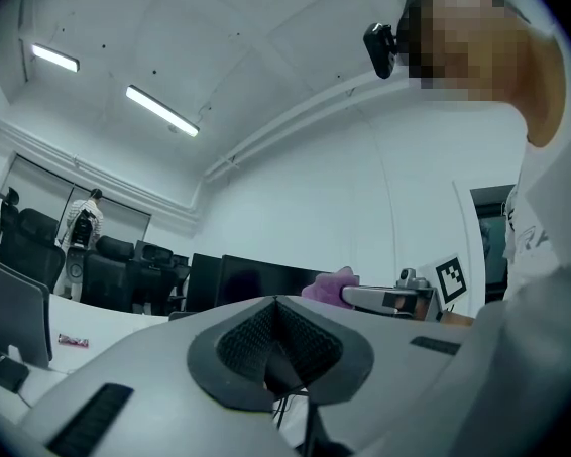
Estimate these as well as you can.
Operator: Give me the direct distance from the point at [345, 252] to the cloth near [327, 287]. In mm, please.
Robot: Approx. 1072 mm
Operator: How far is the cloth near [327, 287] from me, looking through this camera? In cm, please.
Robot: Approx. 22.0 cm
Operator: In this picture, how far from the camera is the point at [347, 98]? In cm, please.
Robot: Approx. 117.5 cm
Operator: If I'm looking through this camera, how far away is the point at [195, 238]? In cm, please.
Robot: Approx. 315.4 cm
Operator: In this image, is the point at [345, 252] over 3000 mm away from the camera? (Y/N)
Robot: N
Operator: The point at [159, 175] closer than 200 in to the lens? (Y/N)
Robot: Y
